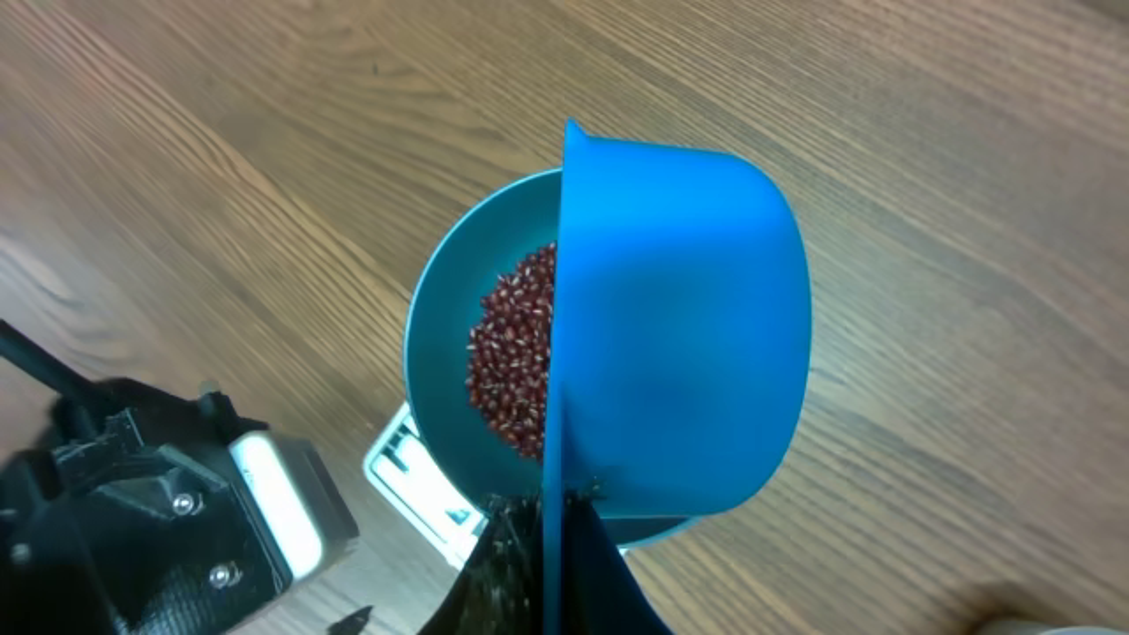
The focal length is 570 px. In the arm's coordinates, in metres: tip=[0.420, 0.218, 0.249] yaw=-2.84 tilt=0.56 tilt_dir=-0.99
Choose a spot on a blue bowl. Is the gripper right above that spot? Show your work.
Blue bowl: at (507, 226)
Going straight down, the gripper lands at: (635, 420)
Offset right in the image ≈ -0.059 m
Offset up in the image ≈ 0.100 m
Image right, in the arm's axes = (cos(yaw), sin(yaw)) = (cos(-2.84), sin(-2.84)) = (-0.955, -0.297)
Image up, in the arm's axes = (-sin(yaw), cos(yaw)) = (0.297, -0.955)
Move = offset right × image right + offset up × image up = -0.059 × (-0.955, -0.297) + 0.100 × (0.297, -0.955) = (0.086, -0.078) m
New position = tip + move = (0.420, 0.218) + (0.086, -0.078) = (0.506, 0.140) m
Length of the move = √(0.086² + (-0.078)²) = 0.116 m
Lined up (within 0.02 m)? 0.116 ≥ 0.02, so no
